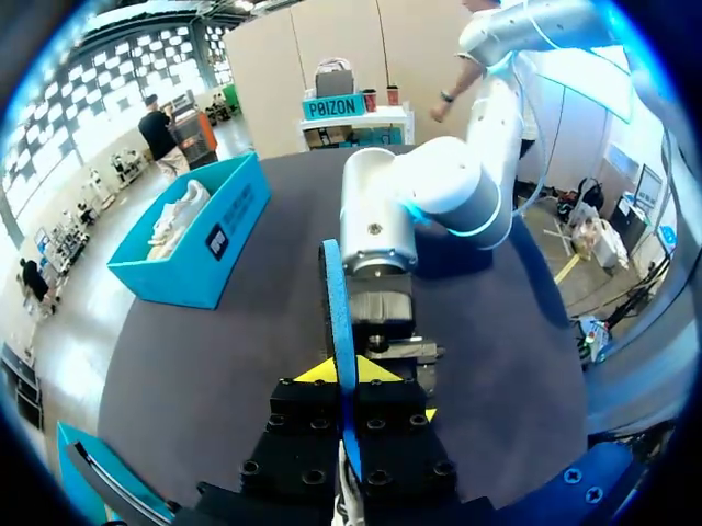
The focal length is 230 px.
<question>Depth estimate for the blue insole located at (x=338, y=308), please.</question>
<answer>9.9 cm.</answer>
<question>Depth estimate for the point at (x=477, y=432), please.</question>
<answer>20.3 cm.</answer>
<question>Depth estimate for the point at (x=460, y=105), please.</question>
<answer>137.1 cm.</answer>
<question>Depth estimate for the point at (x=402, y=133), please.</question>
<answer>141.0 cm.</answer>
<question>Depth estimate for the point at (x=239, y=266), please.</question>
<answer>43.5 cm.</answer>
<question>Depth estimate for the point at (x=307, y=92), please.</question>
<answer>126.2 cm.</answer>
